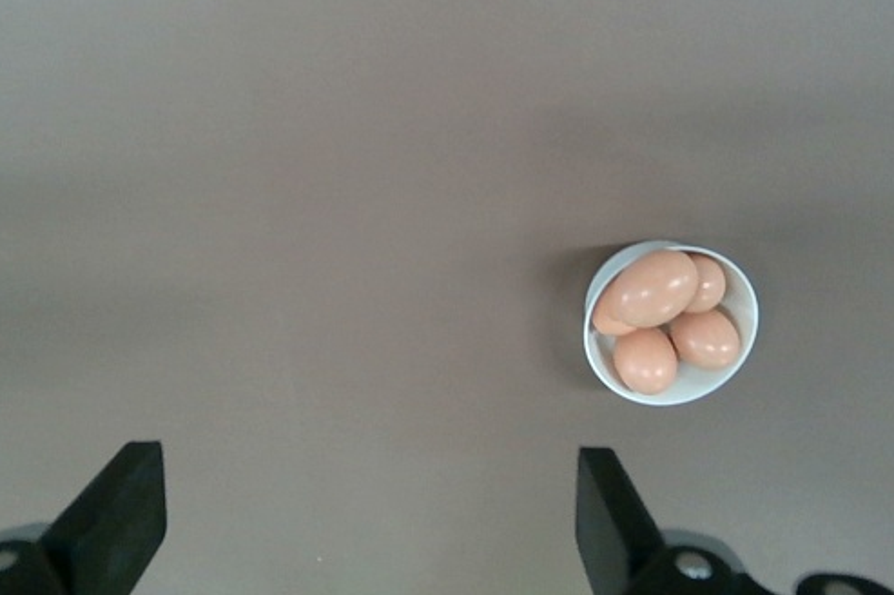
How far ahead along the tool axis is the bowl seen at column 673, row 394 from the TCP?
32.5 centimeters
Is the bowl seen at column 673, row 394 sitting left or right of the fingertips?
right
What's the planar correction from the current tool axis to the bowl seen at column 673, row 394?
right by 19.3 centimeters / down by 11.4 centimeters
